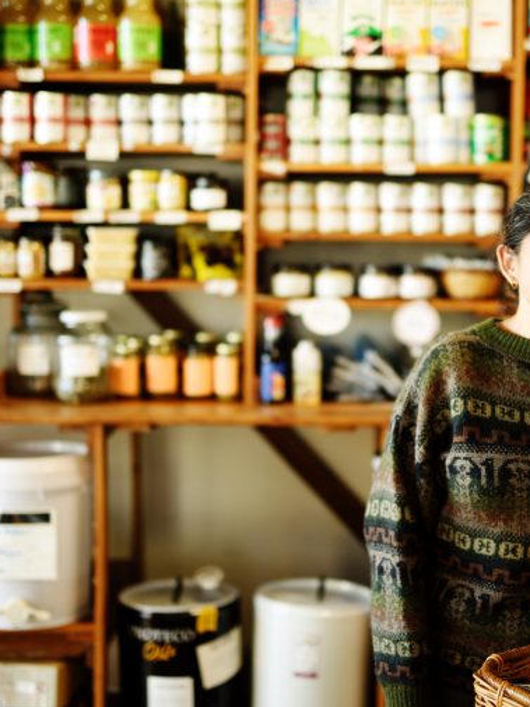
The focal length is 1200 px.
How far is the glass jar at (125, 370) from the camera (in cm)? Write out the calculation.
Edges: (125, 334), (124, 397)
Physical size ≈ 20.4 cm
Size in the image = √((125 − 124)² + (397 − 334)²) = 63 px
Distance from the camera = focal length × physical size / size in the image = 1200 × 20.4 / 63 = 388.6 cm
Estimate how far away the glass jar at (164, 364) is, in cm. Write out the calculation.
Edges: (162, 331), (162, 397)
Physical size ≈ 21.6 cm
Size in the image = 397 − 331 = 66 px
Distance from the camera = focal length × physical size / size in the image = 1200 × 21.6 / 66 = 392.7 cm
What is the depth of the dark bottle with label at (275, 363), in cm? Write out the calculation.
Edges: (274, 313), (273, 403)
Physical size ≈ 28.7 cm
Size in the image = √((274 − 273)² + (403 − 313)²) = 90 px
Distance from the camera = focal length × physical size / size in the image = 1200 × 28.7 / 90 = 382.7 cm
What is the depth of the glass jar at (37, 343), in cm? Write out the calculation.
Edges: (39, 291), (28, 396)
Physical size ≈ 34.4 cm
Size in the image = √((39 − 28)² + (396 − 291)²) = 106 px
Distance from the camera = focal length × physical size / size in the image = 1200 × 34.4 / 106 = 389.4 cm
